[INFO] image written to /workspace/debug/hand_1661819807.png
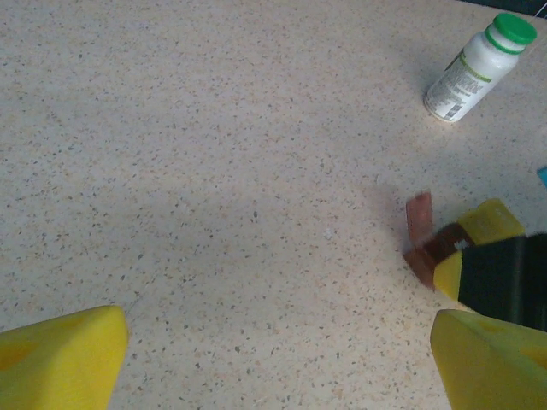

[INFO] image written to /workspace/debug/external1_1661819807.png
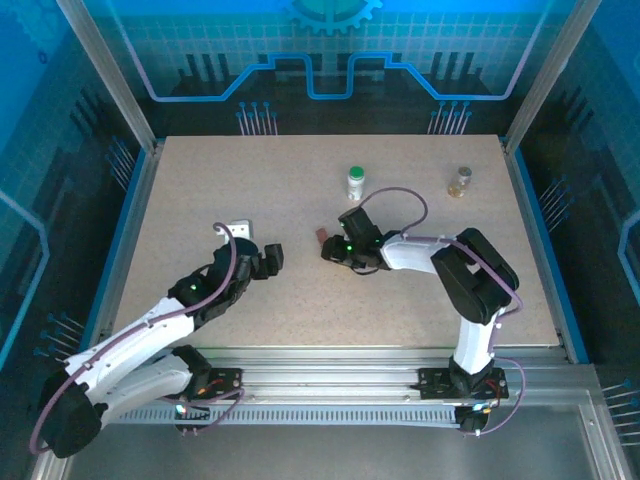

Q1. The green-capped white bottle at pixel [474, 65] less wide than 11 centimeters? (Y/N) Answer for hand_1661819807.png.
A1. Y

